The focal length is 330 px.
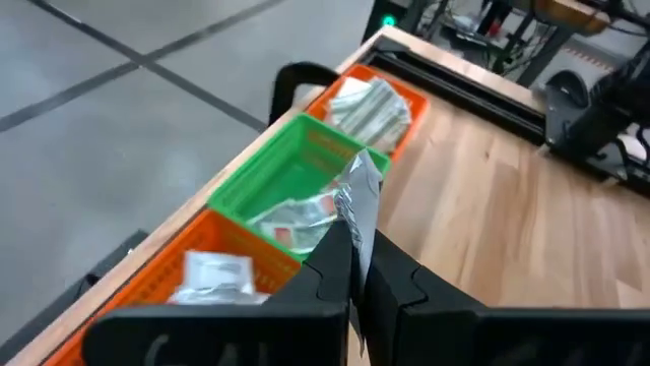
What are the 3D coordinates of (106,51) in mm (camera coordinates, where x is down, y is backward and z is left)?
(-719, -1741, 1181)

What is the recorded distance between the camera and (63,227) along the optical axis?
3.645 ft

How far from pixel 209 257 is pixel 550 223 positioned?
41.5cm

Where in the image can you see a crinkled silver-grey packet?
(358, 198)

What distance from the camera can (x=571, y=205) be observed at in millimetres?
449

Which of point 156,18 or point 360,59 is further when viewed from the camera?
point 156,18

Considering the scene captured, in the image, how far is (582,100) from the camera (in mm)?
592

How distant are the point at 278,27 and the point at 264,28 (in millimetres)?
109

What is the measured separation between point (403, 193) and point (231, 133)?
131.5cm

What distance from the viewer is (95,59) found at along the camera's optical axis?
1.683 meters

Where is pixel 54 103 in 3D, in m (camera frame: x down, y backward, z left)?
(-0.365, -1.439, 1.206)

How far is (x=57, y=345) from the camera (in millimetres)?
219

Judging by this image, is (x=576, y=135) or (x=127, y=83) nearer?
(x=576, y=135)

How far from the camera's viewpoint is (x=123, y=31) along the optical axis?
74.32 inches

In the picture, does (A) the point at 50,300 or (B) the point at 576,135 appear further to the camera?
(A) the point at 50,300

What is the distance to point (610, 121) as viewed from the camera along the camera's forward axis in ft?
1.519

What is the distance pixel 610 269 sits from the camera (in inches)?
15.34

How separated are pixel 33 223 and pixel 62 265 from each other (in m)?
0.209
